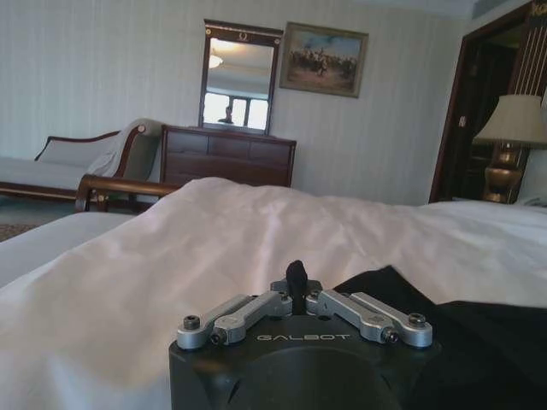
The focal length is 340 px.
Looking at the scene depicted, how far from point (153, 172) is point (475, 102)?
3.235m

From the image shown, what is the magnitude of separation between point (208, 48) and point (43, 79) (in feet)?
5.300

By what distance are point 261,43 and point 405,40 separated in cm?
144.6

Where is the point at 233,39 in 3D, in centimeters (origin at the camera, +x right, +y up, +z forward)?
(-39.4, 161.4, 318.9)

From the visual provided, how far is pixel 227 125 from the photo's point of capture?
3365 mm

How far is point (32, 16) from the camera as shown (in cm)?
309.3

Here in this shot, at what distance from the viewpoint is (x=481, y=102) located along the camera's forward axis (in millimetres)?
3290

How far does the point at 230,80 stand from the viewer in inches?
129.35

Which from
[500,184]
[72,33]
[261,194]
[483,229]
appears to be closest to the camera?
[483,229]

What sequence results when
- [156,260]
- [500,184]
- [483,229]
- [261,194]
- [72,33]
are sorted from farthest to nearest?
[72,33] > [500,184] > [261,194] > [483,229] > [156,260]

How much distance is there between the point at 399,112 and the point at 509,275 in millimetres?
3173

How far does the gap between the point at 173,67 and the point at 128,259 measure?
3.257 m

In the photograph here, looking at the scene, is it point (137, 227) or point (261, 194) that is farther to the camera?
point (261, 194)

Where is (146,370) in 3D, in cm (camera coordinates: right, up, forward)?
(-10.1, -12.7, 26.4)

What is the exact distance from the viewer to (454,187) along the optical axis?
11.345 feet

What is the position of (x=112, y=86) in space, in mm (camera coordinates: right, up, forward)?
(-1581, 1193, 3254)

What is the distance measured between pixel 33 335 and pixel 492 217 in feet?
4.459

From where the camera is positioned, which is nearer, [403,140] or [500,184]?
[500,184]

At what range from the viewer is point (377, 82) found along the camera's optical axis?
3.408m

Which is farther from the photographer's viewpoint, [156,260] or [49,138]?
[49,138]

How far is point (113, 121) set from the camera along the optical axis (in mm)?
3314

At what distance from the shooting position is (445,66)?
3.422 metres

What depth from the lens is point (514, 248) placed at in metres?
0.818
